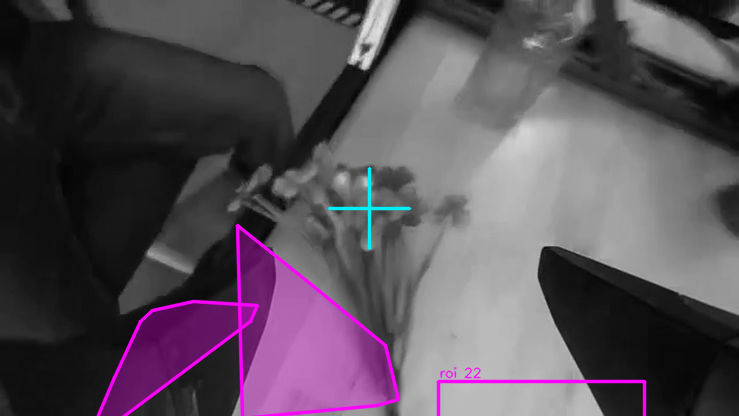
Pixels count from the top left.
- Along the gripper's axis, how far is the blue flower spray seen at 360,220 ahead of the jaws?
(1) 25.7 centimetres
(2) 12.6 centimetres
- 2
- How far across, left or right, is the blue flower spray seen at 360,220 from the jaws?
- 1.5 centimetres to the left
